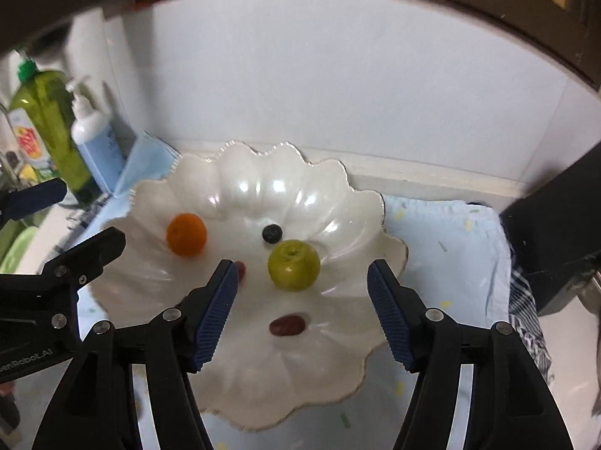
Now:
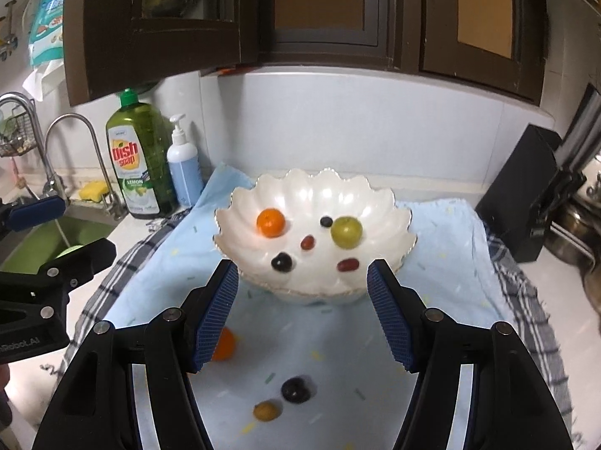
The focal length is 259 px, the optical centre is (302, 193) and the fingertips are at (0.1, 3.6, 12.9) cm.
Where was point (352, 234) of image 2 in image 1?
[298, 276]
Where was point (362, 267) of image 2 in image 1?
[310, 332]
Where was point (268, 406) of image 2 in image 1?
out of view
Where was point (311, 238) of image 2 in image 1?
[241, 267]
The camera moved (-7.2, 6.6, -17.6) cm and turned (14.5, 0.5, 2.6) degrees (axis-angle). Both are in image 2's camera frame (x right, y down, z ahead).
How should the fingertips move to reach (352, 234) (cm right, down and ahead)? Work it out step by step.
In image 1: (298, 276)
Lens distortion: small
Without the rotation = (298, 276) rotated by (-14.5, -0.5, -2.6) degrees = (301, 357)
Shift in y = 357 − 234 = 123 px
Pixels from centre = 357 − 193 = 164 px
Depth = (focal length × move down − pixels from centre × move ahead) ÷ shift = (259 × 6.6 − 164 × (-17.6)) ÷ 123 = (1709.4 − (-2886.4)) ÷ 123 = 4595.8 ÷ 123 = 37.4 cm
Right of the camera = (x − centre x) × depth ÷ focal length = (352 − 302) × 37.4 ÷ 259 = 7.2 cm
Down from the camera = (y − centre y) × depth ÷ focal length = (234 − 193) × 37.4 ÷ 259 = 5.9 cm
From the fingertips = (right, down, depth) − fingertips = (7.2, 5.9, 37.4) − (0.1, 3.6, 12.9) = (7.1, 2.3, 24.5) cm
Between the fingers? no
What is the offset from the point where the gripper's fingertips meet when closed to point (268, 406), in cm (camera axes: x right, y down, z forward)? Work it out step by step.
In image 1: out of view, so can't triangulate
Depth ≈ 17.9 cm
Right of the camera ≈ -3.2 cm
Down from the camera ≈ 19.9 cm
From the fingertips = (right, down, depth) − fingertips = (-3.2, 19.9, 17.9) − (0.1, 3.6, 12.9) = (-3.3, 16.3, 5.0) cm
Between the fingers? no
